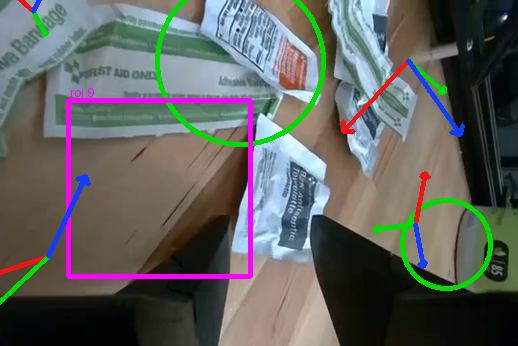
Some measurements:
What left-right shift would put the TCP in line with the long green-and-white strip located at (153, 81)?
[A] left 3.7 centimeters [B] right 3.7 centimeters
A
